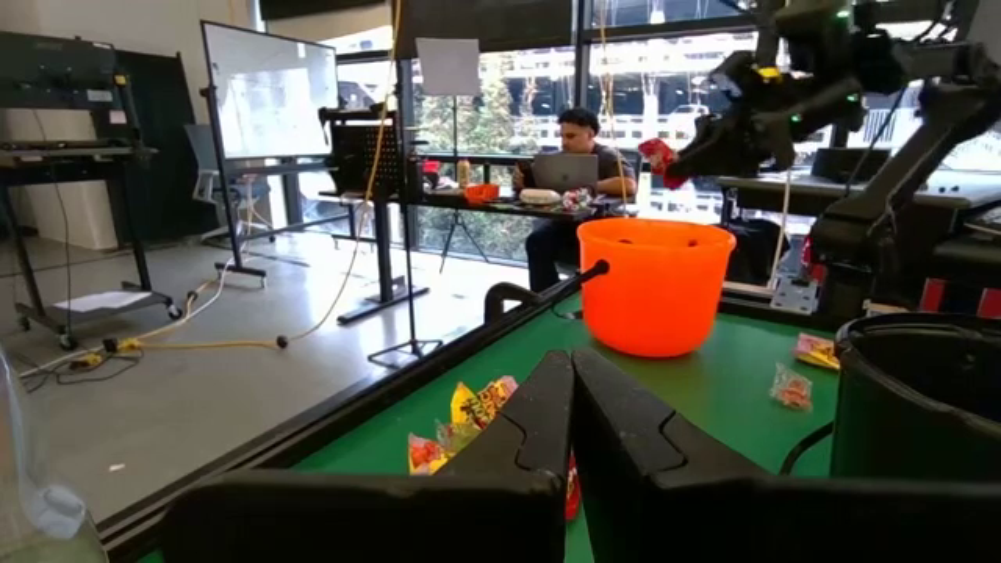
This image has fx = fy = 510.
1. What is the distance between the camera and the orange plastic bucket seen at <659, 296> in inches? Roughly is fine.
20 in
